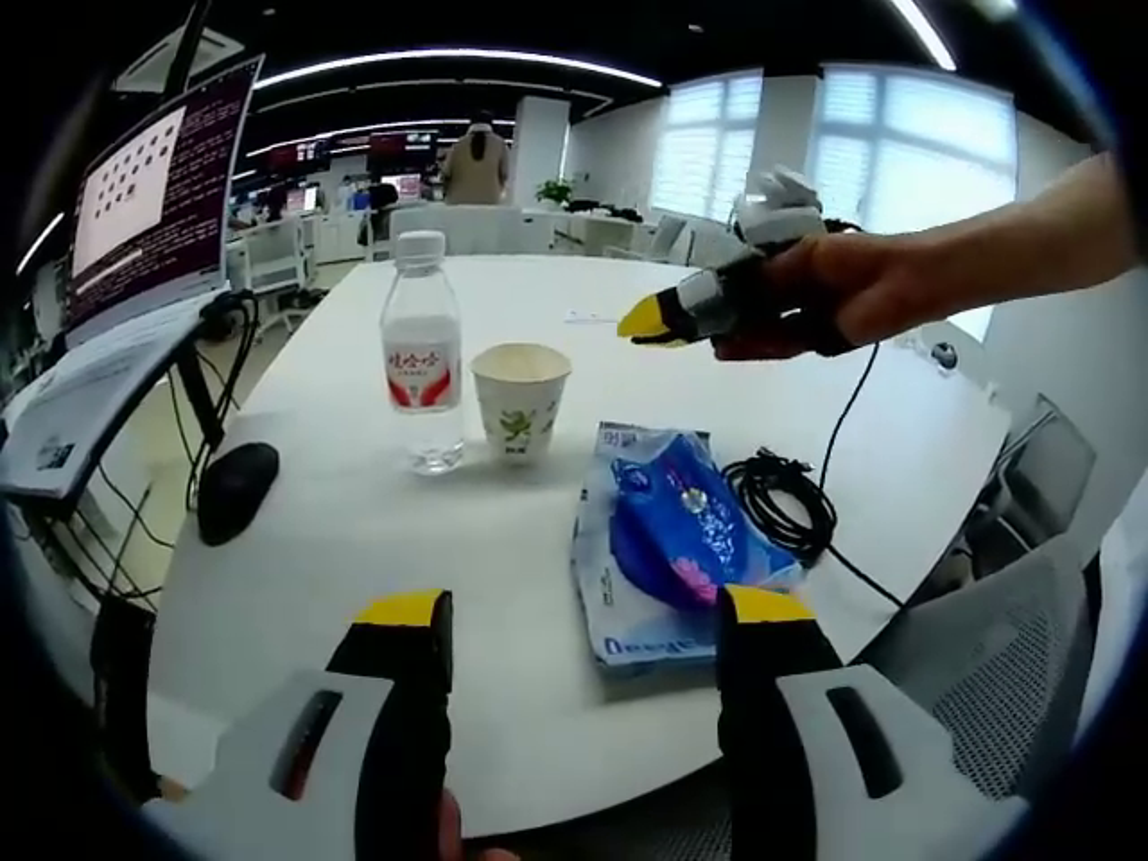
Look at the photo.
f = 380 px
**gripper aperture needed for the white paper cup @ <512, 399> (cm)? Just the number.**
6.1

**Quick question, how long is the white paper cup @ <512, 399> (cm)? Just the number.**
9.1

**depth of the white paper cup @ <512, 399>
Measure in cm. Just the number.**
25.4

